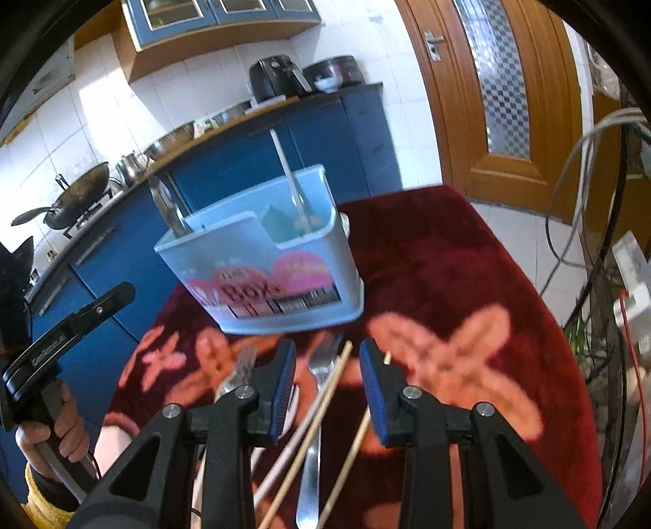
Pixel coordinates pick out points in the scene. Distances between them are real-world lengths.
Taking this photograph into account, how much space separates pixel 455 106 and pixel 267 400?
1.50 meters

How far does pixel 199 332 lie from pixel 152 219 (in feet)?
1.52

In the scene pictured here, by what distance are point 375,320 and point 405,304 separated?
0.04 m

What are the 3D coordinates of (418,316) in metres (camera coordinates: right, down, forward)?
(0.090, 0.033, 0.232)

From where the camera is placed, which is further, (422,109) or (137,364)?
(422,109)

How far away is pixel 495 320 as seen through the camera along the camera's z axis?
19.5 centimetres

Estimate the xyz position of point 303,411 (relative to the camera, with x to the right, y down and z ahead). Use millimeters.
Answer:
(-19, 107, 189)

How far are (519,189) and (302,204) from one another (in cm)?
143.2

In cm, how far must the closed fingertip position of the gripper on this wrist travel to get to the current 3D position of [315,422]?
8.4

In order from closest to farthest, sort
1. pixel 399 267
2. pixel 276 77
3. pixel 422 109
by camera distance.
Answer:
pixel 399 267 < pixel 276 77 < pixel 422 109

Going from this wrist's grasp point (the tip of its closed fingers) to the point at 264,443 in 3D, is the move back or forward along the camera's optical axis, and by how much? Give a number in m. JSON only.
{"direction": "back", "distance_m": 0.064}

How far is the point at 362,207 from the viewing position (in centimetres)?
43.2

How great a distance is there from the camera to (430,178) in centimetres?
140.4

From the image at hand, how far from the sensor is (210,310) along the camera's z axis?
0.922 ft

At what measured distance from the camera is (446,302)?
0.23 meters

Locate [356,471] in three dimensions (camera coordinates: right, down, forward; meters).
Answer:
(0.021, 0.132, 0.139)

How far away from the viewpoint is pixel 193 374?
0.847 ft

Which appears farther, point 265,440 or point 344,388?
point 344,388

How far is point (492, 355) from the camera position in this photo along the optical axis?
171 millimetres

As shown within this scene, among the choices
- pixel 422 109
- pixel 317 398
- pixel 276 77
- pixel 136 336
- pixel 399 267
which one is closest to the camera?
pixel 317 398

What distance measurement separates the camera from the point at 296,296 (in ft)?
0.78

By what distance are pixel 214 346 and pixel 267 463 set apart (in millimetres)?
171

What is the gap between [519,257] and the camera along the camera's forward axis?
904 millimetres

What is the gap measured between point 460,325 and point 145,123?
1.35 m

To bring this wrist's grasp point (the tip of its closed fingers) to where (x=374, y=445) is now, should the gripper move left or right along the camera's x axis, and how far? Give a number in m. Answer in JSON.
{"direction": "right", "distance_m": 0.033}

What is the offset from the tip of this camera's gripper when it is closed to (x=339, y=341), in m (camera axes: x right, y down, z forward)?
(0.011, 0.019, 0.104)
